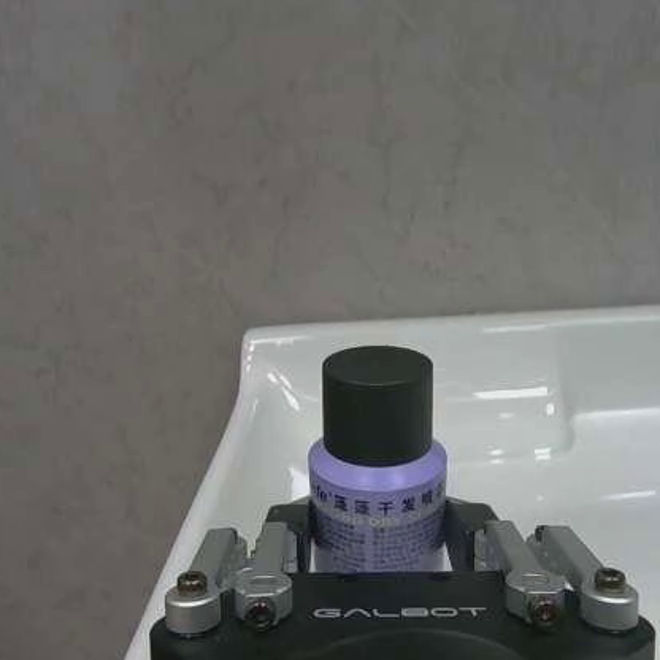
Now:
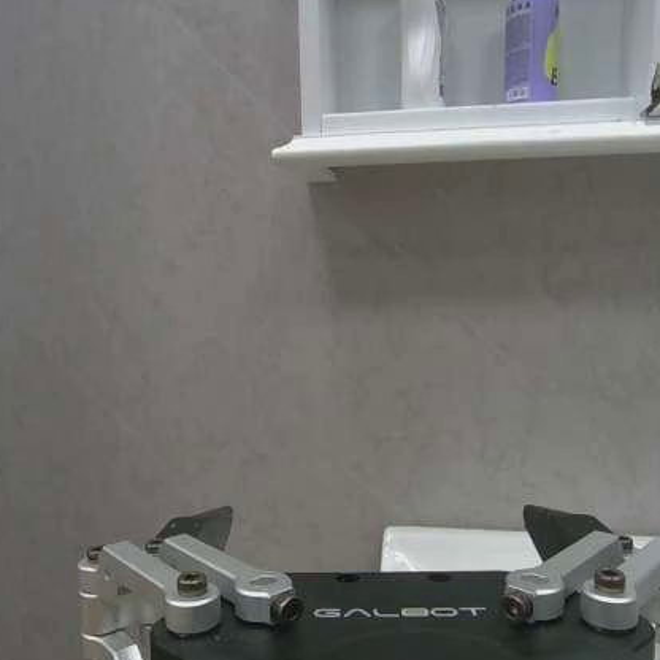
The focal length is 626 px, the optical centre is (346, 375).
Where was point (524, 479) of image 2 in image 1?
[451, 238]
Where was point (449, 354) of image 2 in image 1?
[322, 23]
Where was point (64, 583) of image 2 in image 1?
out of view
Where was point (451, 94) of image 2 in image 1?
out of view
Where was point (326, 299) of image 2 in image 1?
out of view
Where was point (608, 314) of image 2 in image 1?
out of view
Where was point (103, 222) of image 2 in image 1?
out of view
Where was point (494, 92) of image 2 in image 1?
out of view
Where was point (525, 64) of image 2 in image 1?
out of view
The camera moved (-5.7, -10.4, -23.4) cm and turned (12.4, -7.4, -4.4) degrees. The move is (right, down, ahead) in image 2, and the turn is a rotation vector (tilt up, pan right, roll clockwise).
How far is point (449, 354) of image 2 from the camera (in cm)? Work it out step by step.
Match in image 1: (322, 23)
Lens distortion: small
Corrected for the turn = (322, 23) rotated by (-12.4, 7.4, 4.4) degrees = (422, 185)
Shift in y = 185 - 354 = -169 px
Pixels from centre = 185 - 375 = -190 px
Depth = (focal length × move down - pixels from centre × move ahead) / shift = (626 × (-10.4) - (-190) × (-23.4)) / (-169) = (-6510.4 - 4446) / (-169) = -10956.4 / (-169) = 64.8 cm
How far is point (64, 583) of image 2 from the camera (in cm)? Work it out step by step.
Match in image 1: out of view, so can't triangulate
Estimated depth ≈ 76.8 cm
